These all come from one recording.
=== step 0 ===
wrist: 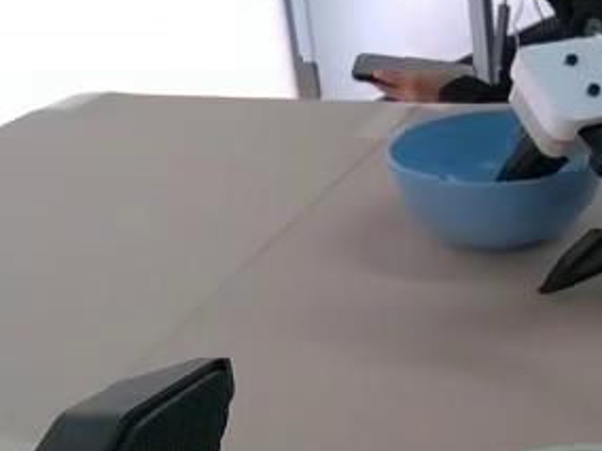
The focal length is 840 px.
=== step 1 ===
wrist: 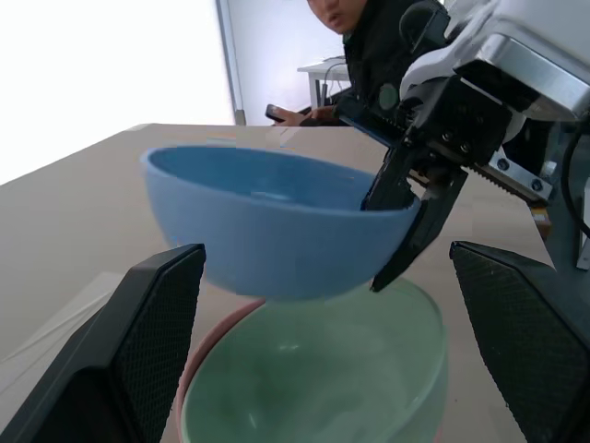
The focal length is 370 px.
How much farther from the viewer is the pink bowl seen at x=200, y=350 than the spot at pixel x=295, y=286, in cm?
8.1 cm.
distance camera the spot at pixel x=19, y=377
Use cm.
28.4 cm.
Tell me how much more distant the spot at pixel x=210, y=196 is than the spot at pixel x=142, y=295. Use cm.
6.5 cm.
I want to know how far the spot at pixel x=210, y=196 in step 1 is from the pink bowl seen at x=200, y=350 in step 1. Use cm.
13.4 cm.
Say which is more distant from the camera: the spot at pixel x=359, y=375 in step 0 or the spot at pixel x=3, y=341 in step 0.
The spot at pixel x=3, y=341 in step 0.
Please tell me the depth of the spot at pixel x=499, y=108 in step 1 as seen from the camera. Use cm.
15.5 cm.
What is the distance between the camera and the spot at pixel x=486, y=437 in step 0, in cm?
33.8 cm.
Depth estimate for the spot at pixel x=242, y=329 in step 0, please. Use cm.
46.1 cm.
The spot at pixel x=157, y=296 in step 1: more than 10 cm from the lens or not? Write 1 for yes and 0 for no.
0
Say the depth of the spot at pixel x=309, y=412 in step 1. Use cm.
21.8 cm.
